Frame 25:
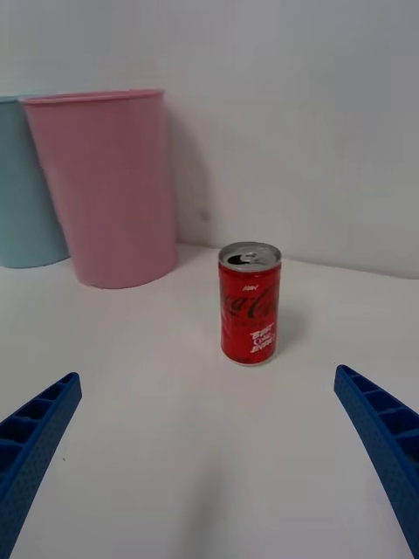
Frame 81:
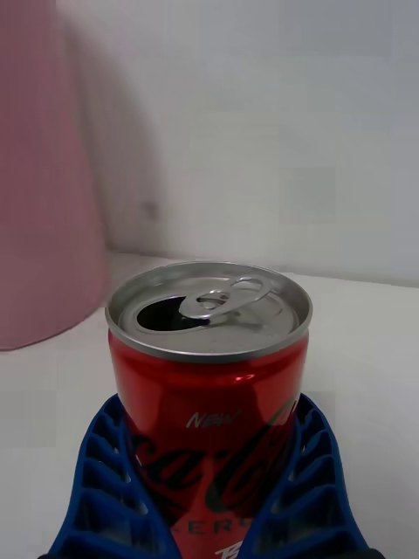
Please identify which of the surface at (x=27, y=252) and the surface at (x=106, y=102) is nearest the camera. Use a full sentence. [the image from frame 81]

Comparing the surface at (x=27, y=252) and the surface at (x=106, y=102), the smaller distance from the camera belongs to the surface at (x=27, y=252).

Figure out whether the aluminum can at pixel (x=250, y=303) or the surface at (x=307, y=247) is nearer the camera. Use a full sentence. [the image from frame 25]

Between the surface at (x=307, y=247) and the aluminum can at pixel (x=250, y=303), the one that comes first in depth is the aluminum can at pixel (x=250, y=303).

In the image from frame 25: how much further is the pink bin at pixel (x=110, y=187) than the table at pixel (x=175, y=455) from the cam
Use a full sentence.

The front-to-back separation from the table at pixel (x=175, y=455) back to the pink bin at pixel (x=110, y=187) is 13.7 centimetres.

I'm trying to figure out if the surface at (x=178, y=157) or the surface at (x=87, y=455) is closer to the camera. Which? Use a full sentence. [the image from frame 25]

Comparing the surface at (x=178, y=157) and the surface at (x=87, y=455), the smaller distance from the camera belongs to the surface at (x=87, y=455).

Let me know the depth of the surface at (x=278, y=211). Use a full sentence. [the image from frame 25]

From where the picture was taken, the surface at (x=278, y=211) is about 46.6 centimetres away.

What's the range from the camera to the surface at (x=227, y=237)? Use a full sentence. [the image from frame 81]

The camera is separated from the surface at (x=227, y=237) by 32.1 centimetres.

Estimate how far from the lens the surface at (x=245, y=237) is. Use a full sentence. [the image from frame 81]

The surface at (x=245, y=237) is at a depth of 31.6 centimetres.

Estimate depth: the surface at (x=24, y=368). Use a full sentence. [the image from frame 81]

Along the camera's viewing axis, the surface at (x=24, y=368) is 23.0 centimetres out.

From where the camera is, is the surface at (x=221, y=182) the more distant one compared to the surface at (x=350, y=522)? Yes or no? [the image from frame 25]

Yes

